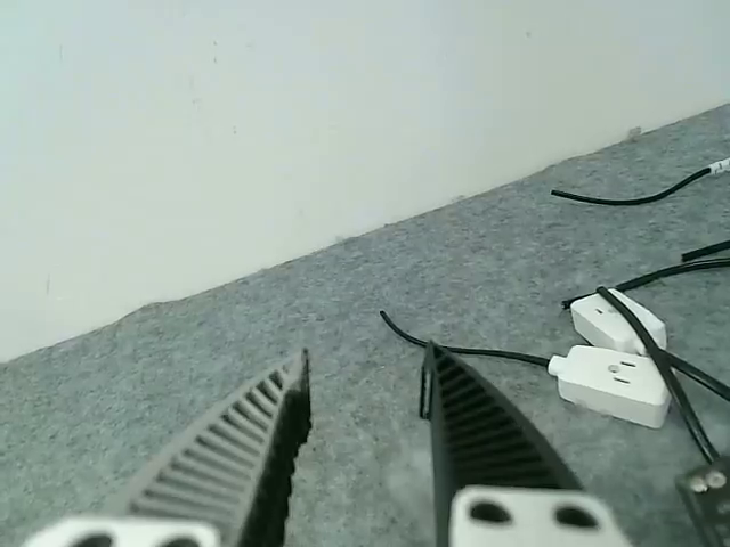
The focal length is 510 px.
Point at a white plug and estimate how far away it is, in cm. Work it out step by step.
Location: (611, 382)
Opposite edges: (600, 413), (618, 352)
Size in pixels = √((618 − 600)² + (413 − 352)²) = 64 px
Actual size ≈ 3.3 cm
Depth = focal length × actual size ÷ size in pixels = 510 × 3.3 ÷ 64 = 26.3 cm
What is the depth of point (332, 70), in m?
0.417
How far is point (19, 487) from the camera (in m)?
0.317
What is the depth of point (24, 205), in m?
0.400
